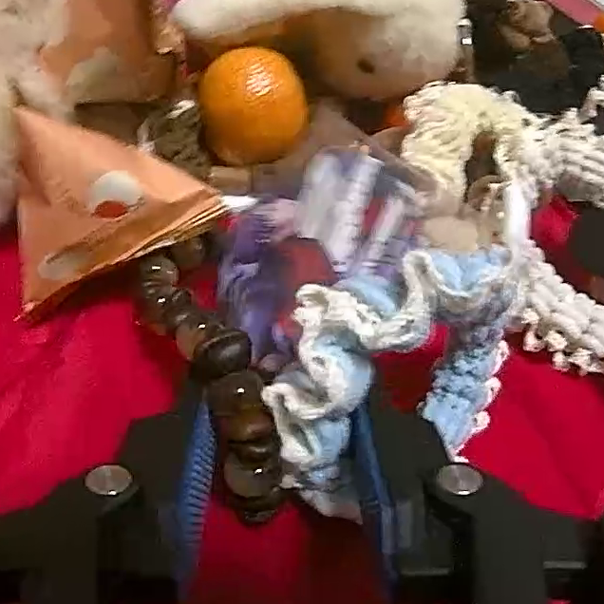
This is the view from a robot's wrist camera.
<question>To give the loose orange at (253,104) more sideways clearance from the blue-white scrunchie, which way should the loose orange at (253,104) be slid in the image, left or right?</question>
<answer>left</answer>
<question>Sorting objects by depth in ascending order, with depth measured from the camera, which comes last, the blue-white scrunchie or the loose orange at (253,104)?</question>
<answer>the loose orange</answer>
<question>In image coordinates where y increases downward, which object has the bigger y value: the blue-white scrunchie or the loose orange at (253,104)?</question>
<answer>the blue-white scrunchie</answer>
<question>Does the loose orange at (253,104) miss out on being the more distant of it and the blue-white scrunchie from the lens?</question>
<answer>no</answer>
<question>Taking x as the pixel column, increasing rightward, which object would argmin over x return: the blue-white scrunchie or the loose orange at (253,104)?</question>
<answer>the loose orange</answer>
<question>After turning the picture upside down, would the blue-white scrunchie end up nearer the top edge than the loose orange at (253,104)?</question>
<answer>yes</answer>
